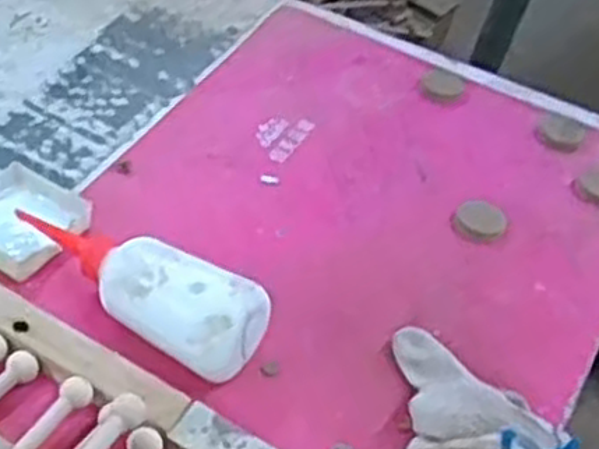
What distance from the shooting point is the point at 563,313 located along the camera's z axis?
2.210ft

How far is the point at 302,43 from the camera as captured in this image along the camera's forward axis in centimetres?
84.1

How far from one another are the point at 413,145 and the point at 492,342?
190mm

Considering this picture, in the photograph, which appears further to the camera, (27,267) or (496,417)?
(27,267)

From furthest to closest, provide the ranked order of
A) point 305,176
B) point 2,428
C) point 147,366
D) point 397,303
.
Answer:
1. point 305,176
2. point 397,303
3. point 147,366
4. point 2,428

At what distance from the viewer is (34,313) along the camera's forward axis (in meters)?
0.562

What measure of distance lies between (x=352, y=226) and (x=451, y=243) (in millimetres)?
69

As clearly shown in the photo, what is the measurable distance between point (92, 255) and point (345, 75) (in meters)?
0.320

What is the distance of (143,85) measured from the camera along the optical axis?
2.517 ft

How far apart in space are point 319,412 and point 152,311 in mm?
117

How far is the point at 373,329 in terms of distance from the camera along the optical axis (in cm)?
62.9

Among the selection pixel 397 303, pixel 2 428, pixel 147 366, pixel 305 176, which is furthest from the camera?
pixel 305 176

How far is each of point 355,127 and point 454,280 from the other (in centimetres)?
16.5

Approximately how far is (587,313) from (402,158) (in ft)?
0.578

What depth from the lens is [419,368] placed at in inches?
23.32

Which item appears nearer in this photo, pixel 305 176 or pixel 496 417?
pixel 496 417

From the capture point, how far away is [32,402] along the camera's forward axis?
536mm

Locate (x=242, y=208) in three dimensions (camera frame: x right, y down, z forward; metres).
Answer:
(-0.041, -0.011, 0.688)

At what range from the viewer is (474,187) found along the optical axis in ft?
2.416

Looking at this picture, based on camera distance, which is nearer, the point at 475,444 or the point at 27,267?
the point at 475,444

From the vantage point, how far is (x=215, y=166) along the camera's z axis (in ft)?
2.351

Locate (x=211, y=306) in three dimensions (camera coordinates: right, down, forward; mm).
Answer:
(-49, 46, 539)

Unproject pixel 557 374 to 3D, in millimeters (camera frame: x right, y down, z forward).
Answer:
(160, 95, 630)
